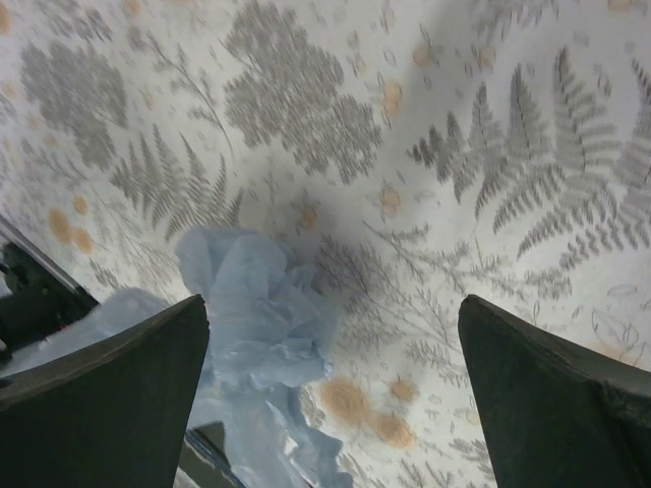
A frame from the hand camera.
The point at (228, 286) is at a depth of twenty-four centimetres.
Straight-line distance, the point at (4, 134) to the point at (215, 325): forty-one centimetres.
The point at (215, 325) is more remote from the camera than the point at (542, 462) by fifteen centimetres.
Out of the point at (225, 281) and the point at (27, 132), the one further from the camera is the point at (27, 132).
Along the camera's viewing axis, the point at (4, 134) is forty-seven centimetres out.
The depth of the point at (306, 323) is twenty-five centimetres.
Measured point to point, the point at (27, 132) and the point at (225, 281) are thirty-five centimetres apart.
